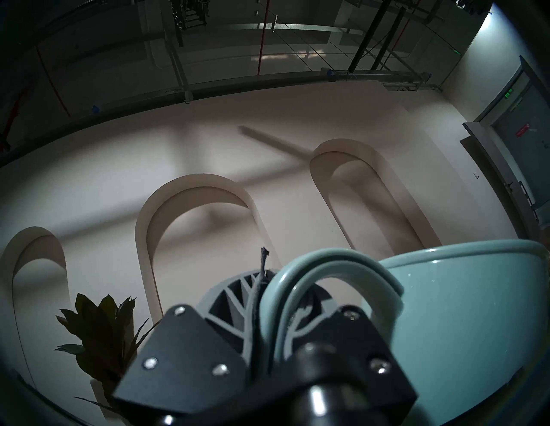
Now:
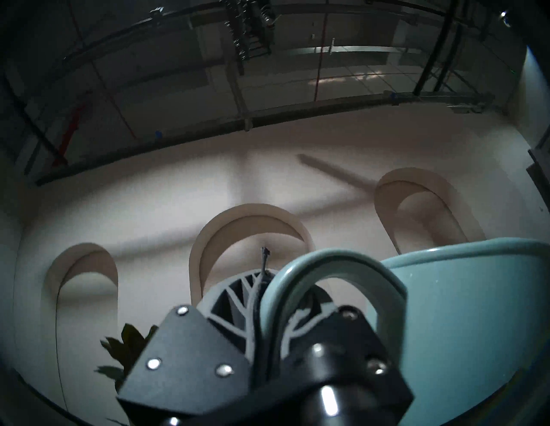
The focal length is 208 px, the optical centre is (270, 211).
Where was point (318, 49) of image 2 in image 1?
[261, 25]
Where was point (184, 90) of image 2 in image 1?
[122, 64]
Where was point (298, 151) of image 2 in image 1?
[239, 123]
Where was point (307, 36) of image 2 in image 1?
[251, 12]
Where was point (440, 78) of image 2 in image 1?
[378, 57]
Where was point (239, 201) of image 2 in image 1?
[183, 172]
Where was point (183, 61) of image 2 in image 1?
[122, 36]
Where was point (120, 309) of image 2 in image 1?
[71, 285]
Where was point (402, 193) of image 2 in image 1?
[335, 163]
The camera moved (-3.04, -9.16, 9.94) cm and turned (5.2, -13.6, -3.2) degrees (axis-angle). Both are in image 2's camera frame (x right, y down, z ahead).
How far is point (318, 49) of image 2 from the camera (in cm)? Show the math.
Match in image 1: (261, 25)
Lens distortion: too large to triangulate
Depth ≈ 314.4 cm
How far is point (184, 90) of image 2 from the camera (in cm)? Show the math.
Match in image 1: (122, 64)
Lens distortion: too large to triangulate
Depth ≈ 325.3 cm
